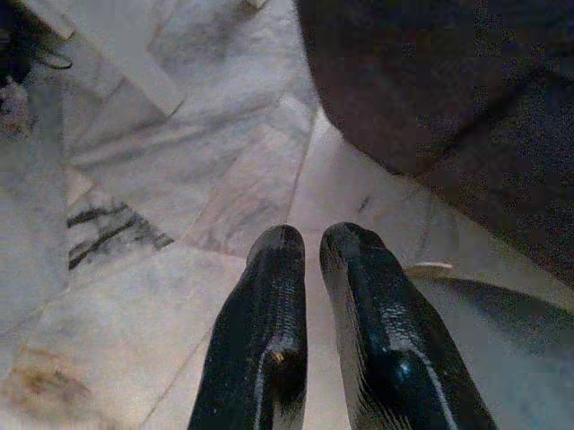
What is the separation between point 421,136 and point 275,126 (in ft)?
1.22

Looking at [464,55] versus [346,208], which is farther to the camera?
[346,208]

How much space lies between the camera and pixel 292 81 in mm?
704

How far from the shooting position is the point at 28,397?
0.65m

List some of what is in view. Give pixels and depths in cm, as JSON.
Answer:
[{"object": "marble floor", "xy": [180, 180], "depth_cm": 69.3}]

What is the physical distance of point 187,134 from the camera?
70.7cm

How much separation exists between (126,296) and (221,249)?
0.20m

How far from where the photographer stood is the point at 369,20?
0.854 ft

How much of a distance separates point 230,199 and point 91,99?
39.2 centimetres

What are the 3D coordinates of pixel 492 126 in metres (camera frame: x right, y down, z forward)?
(0.153, -0.067, 0.271)

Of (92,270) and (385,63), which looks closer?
(385,63)

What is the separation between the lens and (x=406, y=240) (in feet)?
2.06

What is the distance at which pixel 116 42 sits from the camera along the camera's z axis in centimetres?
51.3

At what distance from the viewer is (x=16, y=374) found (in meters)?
0.66

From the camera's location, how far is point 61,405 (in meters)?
0.65

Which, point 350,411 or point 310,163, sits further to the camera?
point 310,163

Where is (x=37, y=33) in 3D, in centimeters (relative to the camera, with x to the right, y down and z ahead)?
(-56.3, -40.3, 79.6)

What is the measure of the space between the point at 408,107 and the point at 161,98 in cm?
50.0
